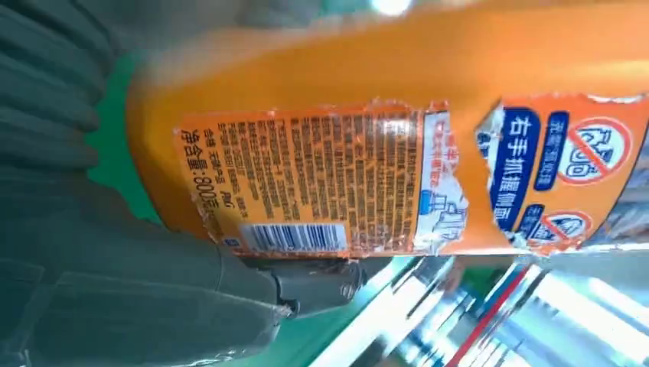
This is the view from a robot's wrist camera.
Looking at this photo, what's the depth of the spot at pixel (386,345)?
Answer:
About 877 mm from the camera.
